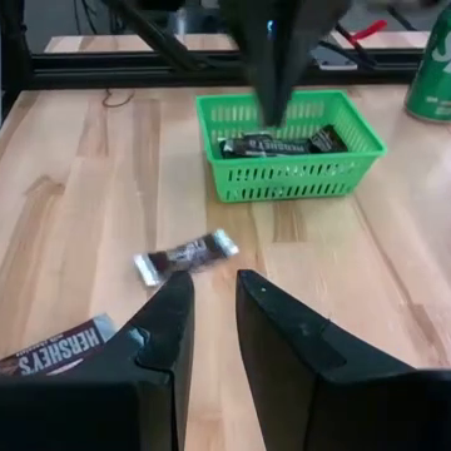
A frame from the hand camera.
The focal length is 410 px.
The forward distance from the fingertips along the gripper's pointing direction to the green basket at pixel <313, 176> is 24.9 centimeters.
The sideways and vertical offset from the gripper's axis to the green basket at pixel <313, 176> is 10.2 centimeters to the right and 3.1 centimeters down.
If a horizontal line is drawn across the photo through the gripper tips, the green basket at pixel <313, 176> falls above it.
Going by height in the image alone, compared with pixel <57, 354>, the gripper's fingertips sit higher.
